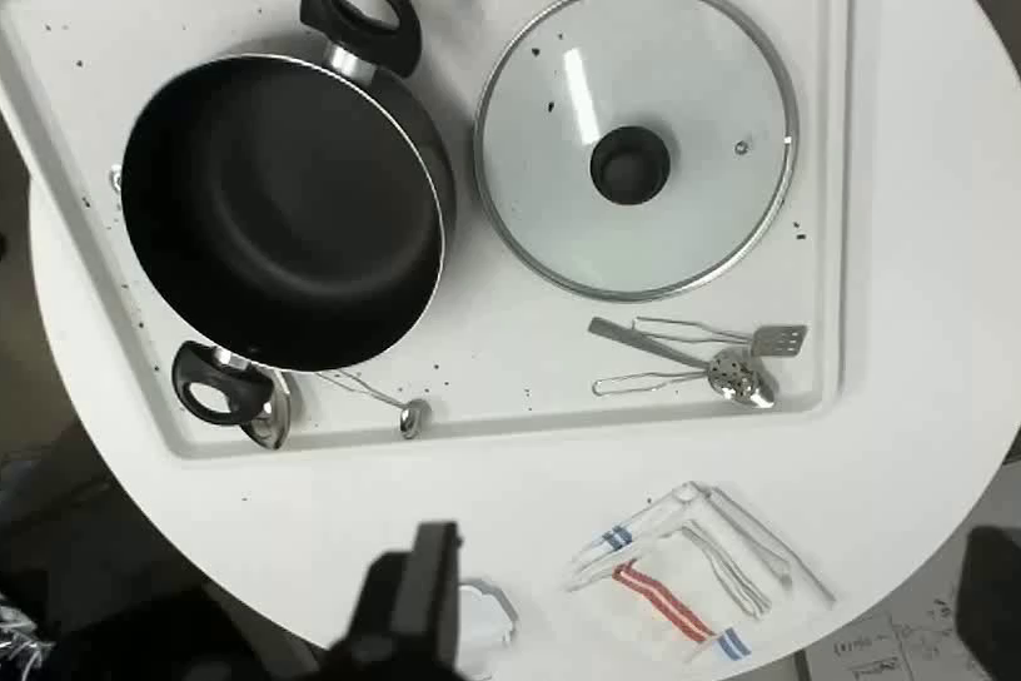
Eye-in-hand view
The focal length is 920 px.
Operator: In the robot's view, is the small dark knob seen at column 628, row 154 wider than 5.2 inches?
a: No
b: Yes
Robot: a
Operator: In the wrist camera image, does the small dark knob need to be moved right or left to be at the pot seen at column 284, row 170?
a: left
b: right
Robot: a
